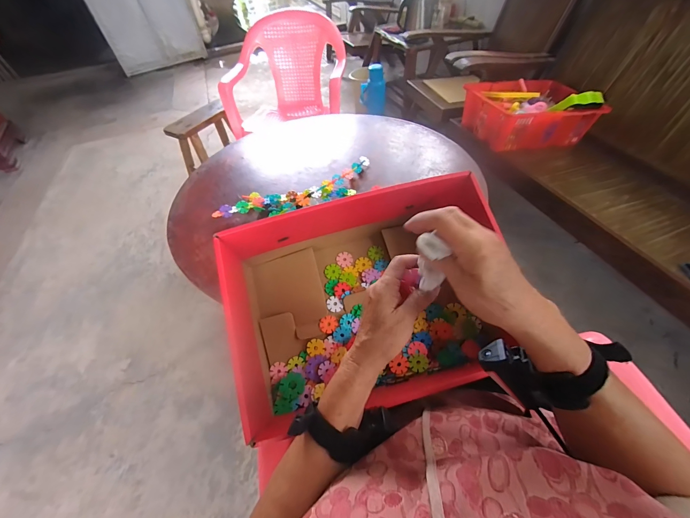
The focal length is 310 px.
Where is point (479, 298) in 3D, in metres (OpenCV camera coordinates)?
(0.114, 0.033, 0.259)

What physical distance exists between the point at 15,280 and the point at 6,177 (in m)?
0.948

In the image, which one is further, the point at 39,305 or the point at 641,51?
the point at 39,305

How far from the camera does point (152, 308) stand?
122.8cm

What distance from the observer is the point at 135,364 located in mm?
1076

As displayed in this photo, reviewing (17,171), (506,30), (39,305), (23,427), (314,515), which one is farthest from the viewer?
(17,171)

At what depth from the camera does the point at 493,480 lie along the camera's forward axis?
22.9 centimetres

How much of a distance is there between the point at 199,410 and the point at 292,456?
2.749 feet

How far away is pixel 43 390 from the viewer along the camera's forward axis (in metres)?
1.010

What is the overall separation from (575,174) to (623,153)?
0.239 m

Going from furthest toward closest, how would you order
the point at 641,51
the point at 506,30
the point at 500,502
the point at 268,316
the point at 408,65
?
the point at 408,65, the point at 506,30, the point at 641,51, the point at 268,316, the point at 500,502

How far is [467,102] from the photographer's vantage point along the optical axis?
4.024 feet

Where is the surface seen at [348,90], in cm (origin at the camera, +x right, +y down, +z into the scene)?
(2.5, -123.3, 223.9)

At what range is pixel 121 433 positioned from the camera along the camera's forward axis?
3.046 ft

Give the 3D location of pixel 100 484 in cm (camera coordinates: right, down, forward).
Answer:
(-67.9, 62.5, 85.2)

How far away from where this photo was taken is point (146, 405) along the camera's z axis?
98.1cm

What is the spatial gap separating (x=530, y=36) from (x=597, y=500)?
1.746 meters

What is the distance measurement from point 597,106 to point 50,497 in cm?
209.3

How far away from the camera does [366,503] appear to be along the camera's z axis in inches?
9.54

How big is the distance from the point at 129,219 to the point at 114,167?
61.6 centimetres

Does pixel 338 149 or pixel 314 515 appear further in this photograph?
pixel 338 149

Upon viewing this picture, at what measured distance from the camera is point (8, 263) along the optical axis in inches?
55.00

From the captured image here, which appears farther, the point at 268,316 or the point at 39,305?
the point at 39,305
